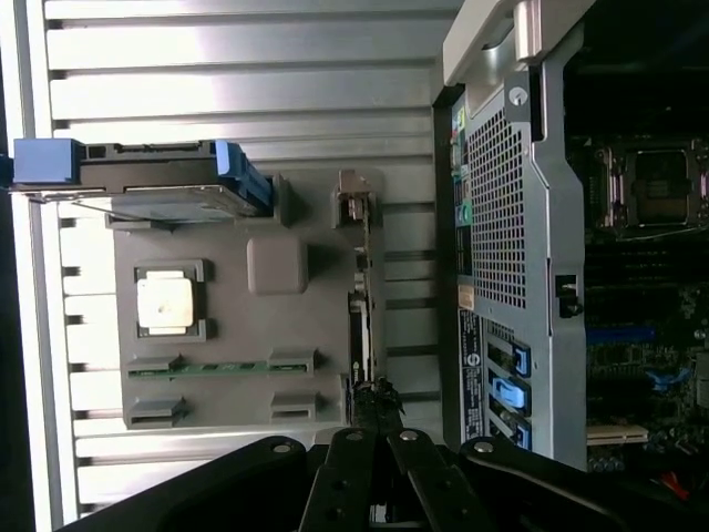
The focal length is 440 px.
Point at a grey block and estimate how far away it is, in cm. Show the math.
Position in the image: (277, 257)
Edges: (275, 235), (278, 294)
Apparent size = √((278 − 275)² + (294 − 235)²) = 59 px
True size ≈ 2.9 cm
Distance from the camera = focal length × true size / apparent size = 440 × 2.9 / 59 = 21.6 cm
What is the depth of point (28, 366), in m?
0.36
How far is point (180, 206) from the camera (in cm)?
25.5
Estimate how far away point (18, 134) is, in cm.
35.1
